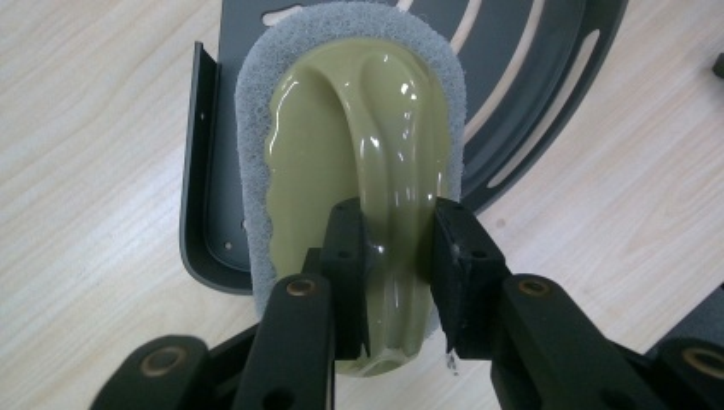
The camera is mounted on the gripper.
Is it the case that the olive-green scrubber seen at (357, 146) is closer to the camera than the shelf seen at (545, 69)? Yes.
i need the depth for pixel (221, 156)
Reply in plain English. The camera is separated from pixel (221, 156) by 22.0 centimeters.
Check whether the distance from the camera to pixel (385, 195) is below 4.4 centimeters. No.
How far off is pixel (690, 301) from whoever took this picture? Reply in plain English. Pixel (690, 301) sits 27.1 centimeters from the camera.
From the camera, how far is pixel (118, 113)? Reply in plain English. Pixel (118, 113) is at a depth of 21.2 centimeters.
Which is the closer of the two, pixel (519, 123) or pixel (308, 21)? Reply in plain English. Between pixel (308, 21) and pixel (519, 123), the nearer to the camera turns out to be pixel (308, 21).
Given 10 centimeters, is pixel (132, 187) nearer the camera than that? No.
